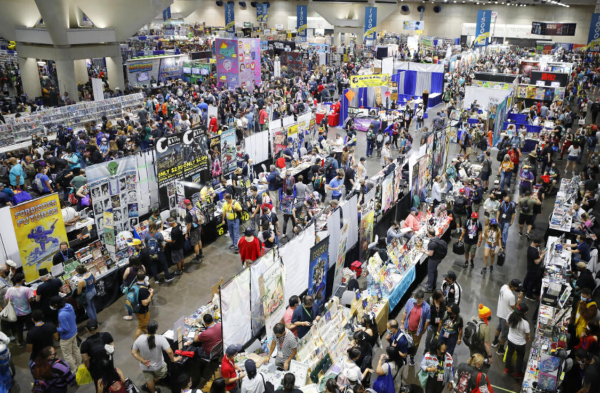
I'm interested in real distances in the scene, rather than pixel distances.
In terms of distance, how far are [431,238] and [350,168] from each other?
4.03 metres

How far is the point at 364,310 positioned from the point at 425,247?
107 inches

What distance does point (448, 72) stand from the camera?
1133 inches

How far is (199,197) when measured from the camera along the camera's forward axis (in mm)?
10484

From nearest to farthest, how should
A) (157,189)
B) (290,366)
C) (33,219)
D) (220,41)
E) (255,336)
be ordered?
(290,366) → (255,336) → (33,219) → (157,189) → (220,41)

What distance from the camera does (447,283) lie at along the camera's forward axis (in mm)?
7196

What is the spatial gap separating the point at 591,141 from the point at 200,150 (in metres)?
13.7

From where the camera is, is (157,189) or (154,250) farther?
(157,189)

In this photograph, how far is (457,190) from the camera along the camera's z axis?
1212 centimetres

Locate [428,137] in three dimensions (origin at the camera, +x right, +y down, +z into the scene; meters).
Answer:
(3.54, -1.62, 12.61)

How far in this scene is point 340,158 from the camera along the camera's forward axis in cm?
1447

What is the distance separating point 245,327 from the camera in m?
6.88

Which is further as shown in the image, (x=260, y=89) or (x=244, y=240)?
(x=260, y=89)

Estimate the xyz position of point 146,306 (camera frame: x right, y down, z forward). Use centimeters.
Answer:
(-250, 180, 754)

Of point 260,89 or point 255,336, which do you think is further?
point 260,89

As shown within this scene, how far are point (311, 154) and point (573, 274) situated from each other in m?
8.10

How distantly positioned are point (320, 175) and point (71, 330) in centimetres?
740

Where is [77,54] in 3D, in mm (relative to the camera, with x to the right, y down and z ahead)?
(-10730, -6884, 22170)

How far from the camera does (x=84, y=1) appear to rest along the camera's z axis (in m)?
21.8

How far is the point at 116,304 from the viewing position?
876 centimetres

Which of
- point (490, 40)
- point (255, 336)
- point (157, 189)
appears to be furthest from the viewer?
point (490, 40)

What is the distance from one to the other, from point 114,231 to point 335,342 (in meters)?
5.60

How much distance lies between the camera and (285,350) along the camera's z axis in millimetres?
6108
